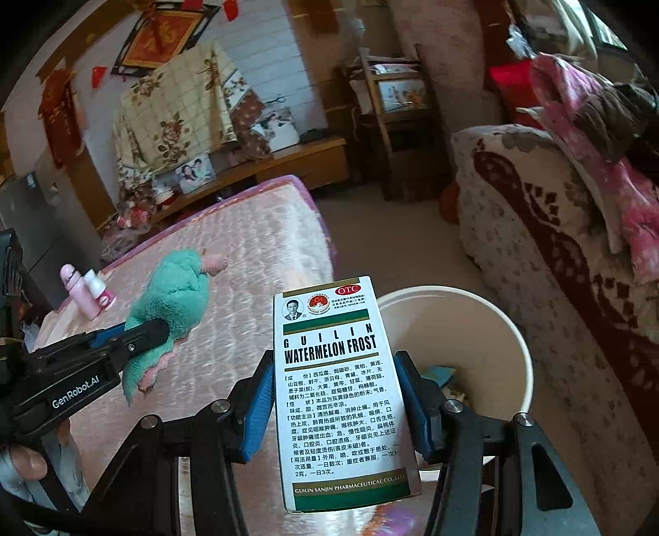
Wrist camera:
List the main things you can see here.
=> Medicine box, gripper, white bin, two small bottles, teal and pink cloth item, wooden chair, patterned covers, framed picture
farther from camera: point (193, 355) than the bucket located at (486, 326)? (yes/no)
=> No
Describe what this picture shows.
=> A black gripper with blue pads holds a Guilin Watermelon Frost box over a white bin in a cluttered room, with a pink-covered surface on the left and a patterned cover on the right.
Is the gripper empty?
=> No, it is holding a white and green box.
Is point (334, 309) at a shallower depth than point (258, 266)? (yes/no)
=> Yes
